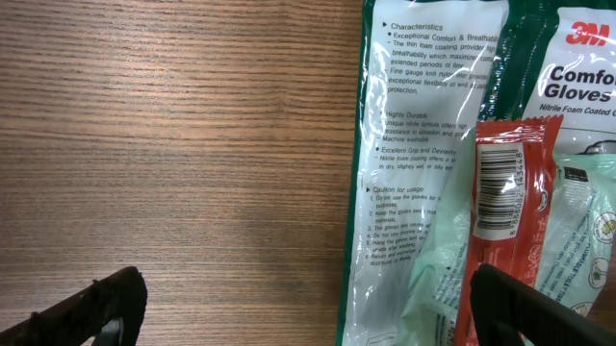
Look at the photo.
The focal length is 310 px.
the spot at pixel column 370, row 308 depth (from camera) (inches): 5.9
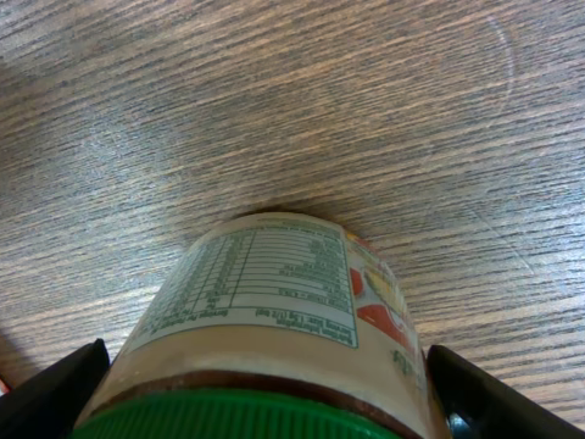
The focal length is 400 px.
the spot at pixel column 227, row 24 depth (from camera) (inches): 3.5
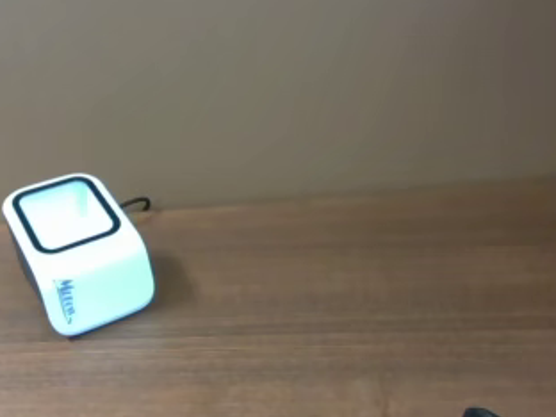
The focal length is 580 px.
the spot at pixel column 114, row 104 depth (from camera) (inches): 22.8
